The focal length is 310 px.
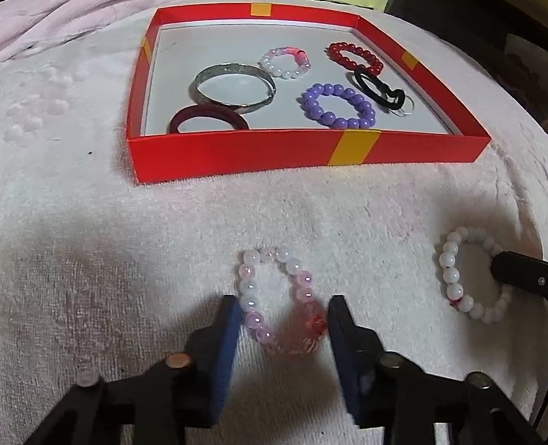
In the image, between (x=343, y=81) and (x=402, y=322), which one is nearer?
(x=402, y=322)

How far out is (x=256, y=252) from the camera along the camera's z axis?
145mm

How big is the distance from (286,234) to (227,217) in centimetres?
3.1

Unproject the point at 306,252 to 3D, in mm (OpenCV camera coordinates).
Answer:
(16, 15, 149)

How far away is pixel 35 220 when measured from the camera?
133 mm

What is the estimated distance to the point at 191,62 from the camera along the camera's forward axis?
0.781 ft

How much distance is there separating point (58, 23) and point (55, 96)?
0.866ft

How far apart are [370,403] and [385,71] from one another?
1.054ft

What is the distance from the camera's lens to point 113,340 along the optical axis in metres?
0.110

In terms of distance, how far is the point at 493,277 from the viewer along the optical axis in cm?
15.5

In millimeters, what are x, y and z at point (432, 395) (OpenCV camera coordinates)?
(40, 43, 60)

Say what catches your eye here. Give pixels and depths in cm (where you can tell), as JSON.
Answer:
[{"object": "red tray", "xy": [305, 156], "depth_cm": 17.1}, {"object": "wooden shelf", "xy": [527, 1]}, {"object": "pale pink blanket", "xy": [32, 258], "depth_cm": 12.1}]

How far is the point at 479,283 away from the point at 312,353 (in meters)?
0.113

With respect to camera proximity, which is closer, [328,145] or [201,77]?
[328,145]

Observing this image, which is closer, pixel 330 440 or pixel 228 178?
pixel 330 440

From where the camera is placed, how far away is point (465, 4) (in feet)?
2.264

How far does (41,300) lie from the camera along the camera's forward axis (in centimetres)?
11.1

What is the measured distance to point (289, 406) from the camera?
107mm
